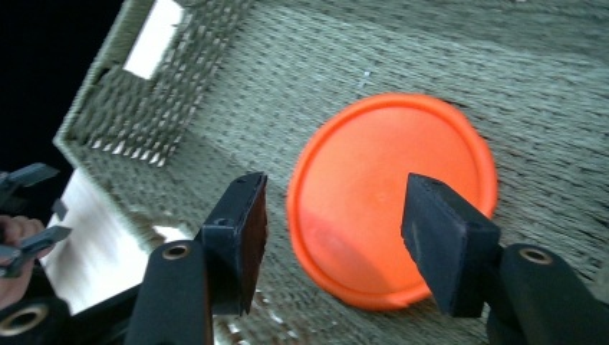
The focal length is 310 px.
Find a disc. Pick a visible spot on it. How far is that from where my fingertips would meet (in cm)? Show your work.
Where the fingertips would meet: pixel (328, 190), depth ≈ 11.2 cm
Disc: pixel (392, 194), depth ≈ 21.5 cm
Forward = object depth - fingertip depth = 21.5 - 11.2 = 10.3 cm
Right of the fingertips ≈ 5.2 cm
Down from the fingertips ≈ 0.9 cm
Straight-line distance = √(forward² + right² + down²) = √(10.3² + 5.2² + 0.9²) = 11.6 cm
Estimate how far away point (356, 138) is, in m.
0.235
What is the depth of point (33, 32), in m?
0.726
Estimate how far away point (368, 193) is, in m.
0.224
